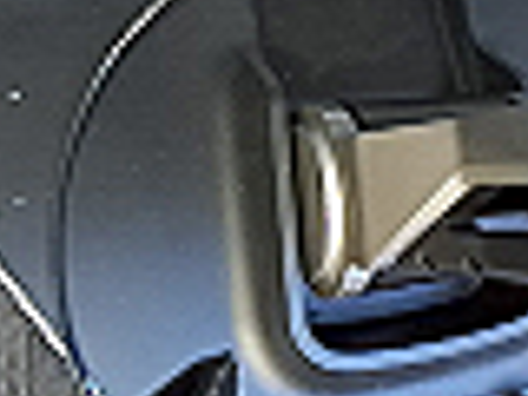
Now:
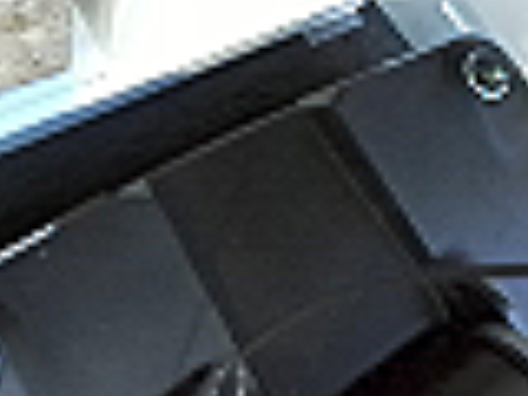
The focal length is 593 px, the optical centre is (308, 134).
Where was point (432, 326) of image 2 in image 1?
[442, 101]
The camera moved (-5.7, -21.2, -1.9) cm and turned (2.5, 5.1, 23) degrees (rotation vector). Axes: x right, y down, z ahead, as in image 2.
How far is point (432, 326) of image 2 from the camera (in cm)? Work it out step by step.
Match in image 1: (442, 101)
Lens distortion: small
Without the rotation = (442, 101) rotated by (-2.5, -5.1, -23) degrees = (371, 88)
Shift in y = 88 − 326 = -238 px
Pixels from centre = 88 − 134 = -46 px
Depth = (focal length × move down − pixels from centre × move ahead) / shift = (593 × (-21.2) − (-46) × (-1.9)) / (-238) = (-12571.6 − 87.4) / (-238) = -12659 / (-238) = 53.2 cm
